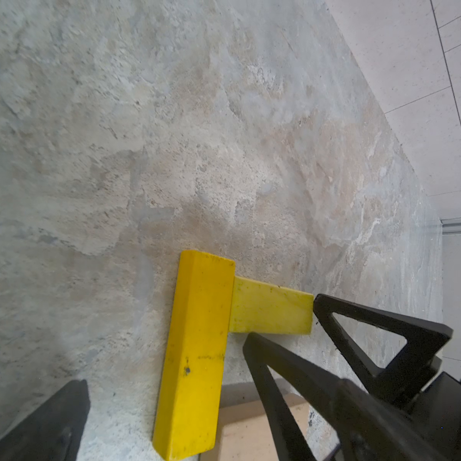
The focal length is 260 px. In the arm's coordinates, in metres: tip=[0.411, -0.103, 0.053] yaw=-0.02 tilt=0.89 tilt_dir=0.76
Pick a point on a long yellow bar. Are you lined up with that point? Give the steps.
Long yellow bar: at (186, 423)
Going straight down, the gripper lands at: (167, 366)
Error right in the picture ≈ 0.008 m
Error up in the picture ≈ -0.025 m
Picture right, in the arm's axes = (cos(yaw), sin(yaw)) = (cos(-0.02), sin(-0.02)) = (1.000, -0.020)
Picture up, in the arm's axes = (-sin(yaw), cos(yaw)) = (0.020, 1.000)
Move = error right × picture right + error up × picture up = 0.008 × (1.000, -0.020) + (-0.025) × (0.020, 1.000) = (0.007, -0.025) m
Target = tip + move = (0.411, -0.103) + (0.007, -0.025) = (0.418, -0.128) m
Distance to move = √(0.007² + (-0.025)²) = 0.026 m
Lined up (within 0.02 m)? 0.026 ≥ 0.02, so no
